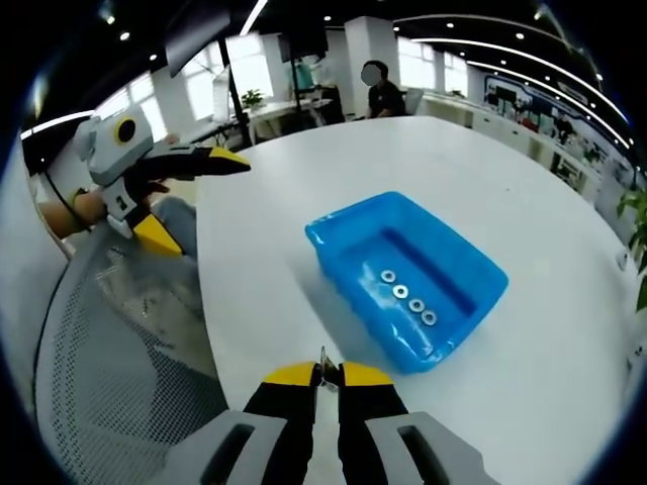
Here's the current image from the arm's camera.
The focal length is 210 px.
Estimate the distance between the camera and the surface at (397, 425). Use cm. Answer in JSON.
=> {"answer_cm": 4.8}
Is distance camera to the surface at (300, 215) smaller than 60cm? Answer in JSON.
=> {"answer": true}
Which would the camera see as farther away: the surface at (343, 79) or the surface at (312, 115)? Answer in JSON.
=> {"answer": "surface at (343, 79)"}
